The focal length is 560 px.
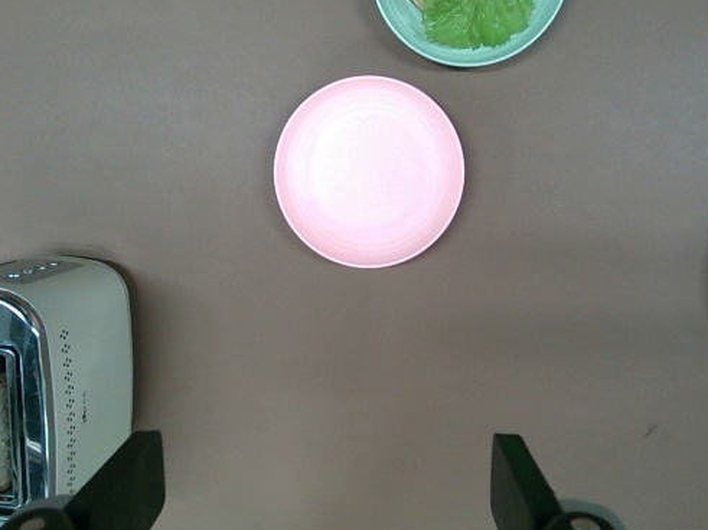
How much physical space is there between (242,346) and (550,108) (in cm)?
42.7

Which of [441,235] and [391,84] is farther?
[441,235]

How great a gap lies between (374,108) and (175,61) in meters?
0.220

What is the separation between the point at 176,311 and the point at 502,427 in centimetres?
39.7

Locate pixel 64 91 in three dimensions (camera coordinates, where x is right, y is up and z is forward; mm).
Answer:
(-317, 190, 608)

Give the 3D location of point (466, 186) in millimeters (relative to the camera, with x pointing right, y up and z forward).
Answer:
(121, 85, 600)

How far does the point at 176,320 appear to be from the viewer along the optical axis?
645 mm

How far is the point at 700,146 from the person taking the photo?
1.894ft

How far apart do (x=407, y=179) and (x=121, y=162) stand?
0.315 metres

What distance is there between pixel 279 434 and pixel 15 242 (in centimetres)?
37.5

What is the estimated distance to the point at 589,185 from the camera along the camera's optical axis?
0.592 m

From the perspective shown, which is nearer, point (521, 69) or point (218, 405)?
point (521, 69)

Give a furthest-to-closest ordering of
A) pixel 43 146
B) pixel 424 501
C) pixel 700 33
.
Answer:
pixel 424 501, pixel 43 146, pixel 700 33

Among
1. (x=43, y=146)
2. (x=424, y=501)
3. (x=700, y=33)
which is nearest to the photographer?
(x=700, y=33)

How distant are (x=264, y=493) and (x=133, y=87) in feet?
1.612

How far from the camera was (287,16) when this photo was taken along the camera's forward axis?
1.908ft

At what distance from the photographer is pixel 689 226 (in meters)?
0.591

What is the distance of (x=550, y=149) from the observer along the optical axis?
58.8cm

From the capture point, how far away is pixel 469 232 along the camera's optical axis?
609 millimetres

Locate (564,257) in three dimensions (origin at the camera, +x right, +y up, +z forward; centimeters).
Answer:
(23.0, 0.9, 60.6)

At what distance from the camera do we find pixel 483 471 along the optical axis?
65.3cm

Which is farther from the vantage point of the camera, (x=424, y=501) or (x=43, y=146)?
(x=424, y=501)

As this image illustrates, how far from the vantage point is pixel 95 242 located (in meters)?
0.635
